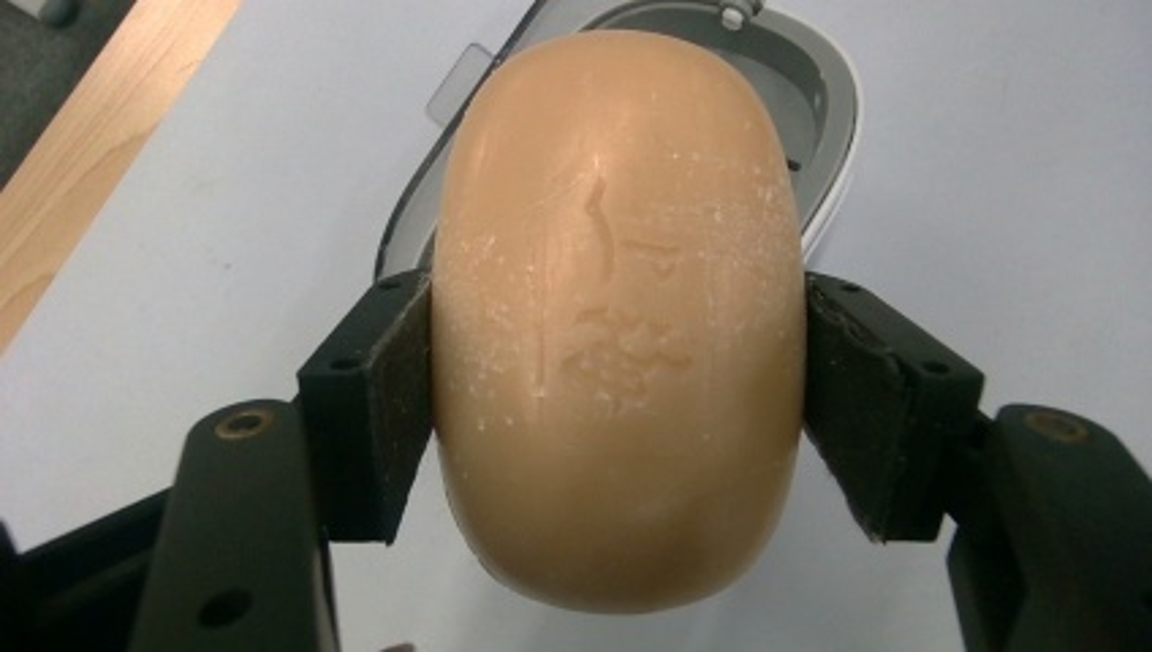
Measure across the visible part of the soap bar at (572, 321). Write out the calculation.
Actual size ≈ 5.8 cm
Edge pixels: (433, 321), (802, 321)
Apparent size = 802 − 433 = 369 px
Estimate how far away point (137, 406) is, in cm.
20.0
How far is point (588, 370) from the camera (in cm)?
8.1
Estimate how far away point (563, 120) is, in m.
0.088
